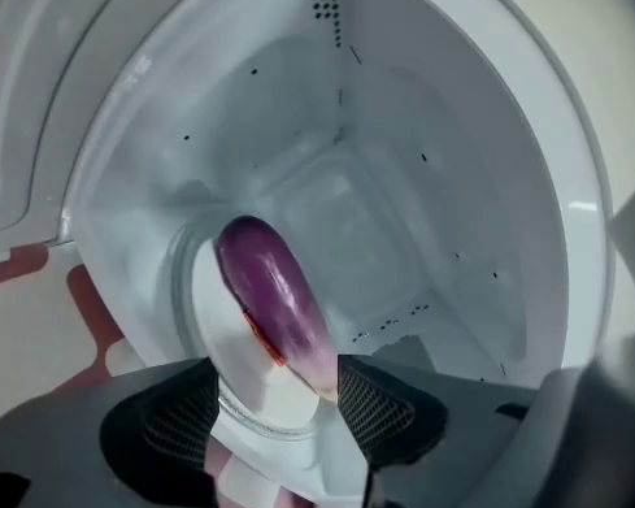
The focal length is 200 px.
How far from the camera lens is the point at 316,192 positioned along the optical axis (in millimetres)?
298

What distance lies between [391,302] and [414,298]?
38 millimetres

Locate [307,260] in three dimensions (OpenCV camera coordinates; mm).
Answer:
(-17, 11, 319)

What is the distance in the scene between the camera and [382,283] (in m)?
0.310

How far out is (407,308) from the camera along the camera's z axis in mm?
301

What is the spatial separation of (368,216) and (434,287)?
0.487 feet

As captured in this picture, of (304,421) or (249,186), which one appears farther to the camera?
(249,186)

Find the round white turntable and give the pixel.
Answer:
(205, 318)

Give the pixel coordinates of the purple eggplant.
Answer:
(269,289)

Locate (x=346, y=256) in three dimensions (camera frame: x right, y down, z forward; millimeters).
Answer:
(45, 4, 311)

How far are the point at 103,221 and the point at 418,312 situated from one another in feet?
1.219

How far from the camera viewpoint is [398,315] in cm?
30.1

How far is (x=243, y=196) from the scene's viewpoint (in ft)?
0.831

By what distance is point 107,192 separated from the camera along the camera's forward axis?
75 mm

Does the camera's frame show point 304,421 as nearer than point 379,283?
Yes

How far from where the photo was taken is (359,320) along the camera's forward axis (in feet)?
1.053

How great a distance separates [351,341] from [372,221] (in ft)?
0.625

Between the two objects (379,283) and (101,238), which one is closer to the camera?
(101,238)

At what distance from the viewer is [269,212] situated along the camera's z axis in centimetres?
31.1
